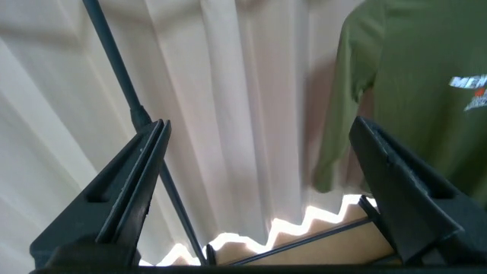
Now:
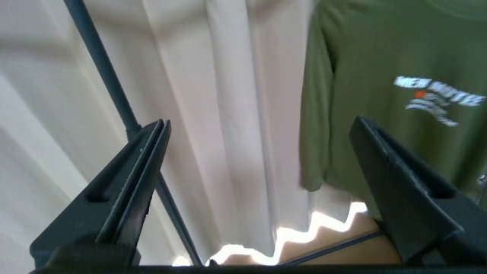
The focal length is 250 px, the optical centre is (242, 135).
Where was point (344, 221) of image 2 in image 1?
[337, 213]
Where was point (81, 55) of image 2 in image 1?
[87, 46]
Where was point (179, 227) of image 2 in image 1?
[176, 206]
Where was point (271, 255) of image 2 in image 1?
[264, 243]
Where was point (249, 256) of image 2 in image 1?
[243, 244]
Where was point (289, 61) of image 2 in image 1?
[279, 54]
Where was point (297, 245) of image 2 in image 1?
[291, 235]
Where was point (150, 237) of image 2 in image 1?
[149, 223]
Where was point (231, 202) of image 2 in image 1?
[227, 191]
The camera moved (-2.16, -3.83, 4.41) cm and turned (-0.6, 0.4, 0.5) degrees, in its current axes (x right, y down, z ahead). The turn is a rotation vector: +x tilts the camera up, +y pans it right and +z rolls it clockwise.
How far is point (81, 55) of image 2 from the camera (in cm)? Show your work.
In image 1: (87, 46)
Lens distortion: small
Without the rotation = (87, 46) rotated by (0.6, -0.4, -0.5) degrees = (83, 44)
Shift in y = 44 - 55 = -11 px
Pixels from centre = 44 - 135 = -91 px
Depth = (focal length * move down - pixels from centre * move ahead) / shift = (250 * (-3.83) - (-91) * 4.41) / (-11) = (-957.5 - (-401.31)) / (-11) = -556.19 / (-11) = 50.6 cm
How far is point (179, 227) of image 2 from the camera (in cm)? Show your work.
In image 1: (176, 206)
Lens distortion: small
Without the rotation = (176, 206) rotated by (0.6, -0.4, -0.5) degrees = (175, 204)
Shift in y = 204 - 227 = -23 px
Pixels from centre = 204 - 135 = 69 px
Depth = (focal length * move down - pixels from centre * move ahead) / shift = (250 * (-3.83) - 69 * 4.41) / (-23) = (-957.5 - 304.29) / (-23) = -1261.79 / (-23) = 54.9 cm
